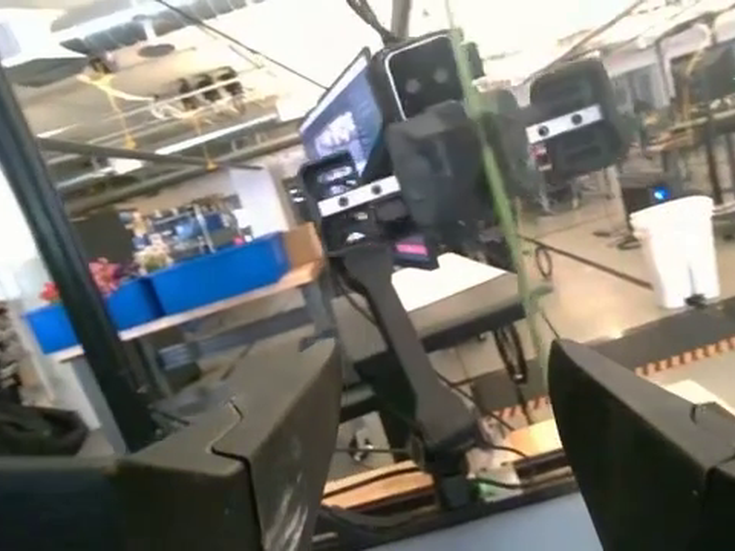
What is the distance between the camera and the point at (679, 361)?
It's about 242.7cm away.
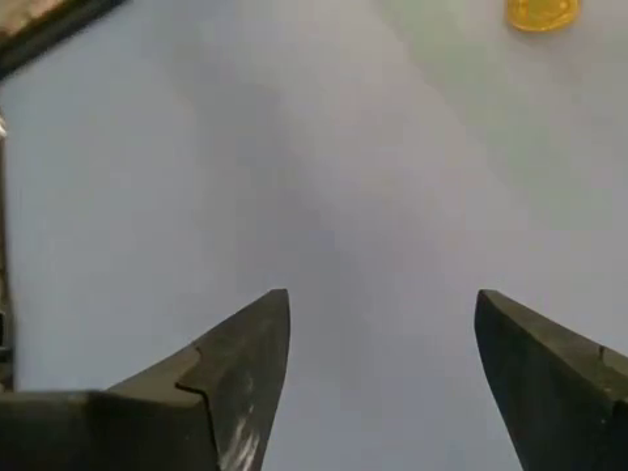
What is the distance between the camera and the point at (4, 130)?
It's about 61.2cm away.
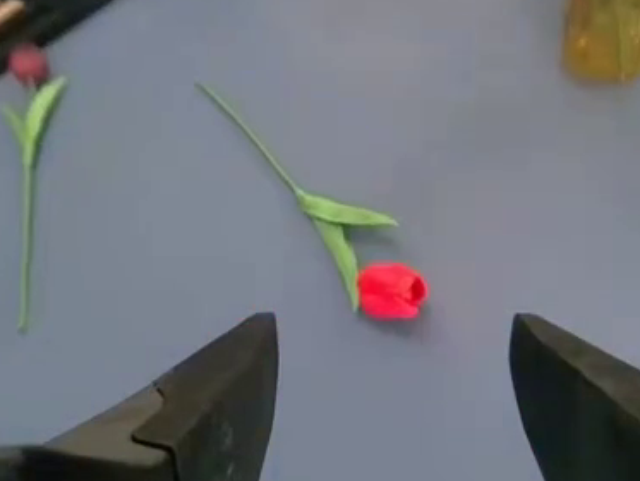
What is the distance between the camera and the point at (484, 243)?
It's about 36.1cm away.
